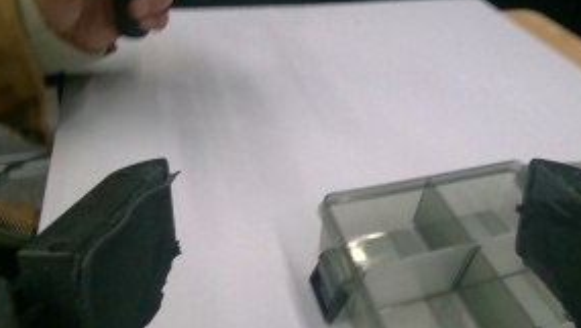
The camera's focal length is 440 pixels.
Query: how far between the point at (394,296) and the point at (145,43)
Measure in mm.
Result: 342
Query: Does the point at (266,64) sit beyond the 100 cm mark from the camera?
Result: nope
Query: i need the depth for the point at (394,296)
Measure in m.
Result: 0.226
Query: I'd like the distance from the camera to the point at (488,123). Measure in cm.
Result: 37.0
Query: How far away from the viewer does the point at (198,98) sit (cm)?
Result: 37.1
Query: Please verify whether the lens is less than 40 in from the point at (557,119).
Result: yep
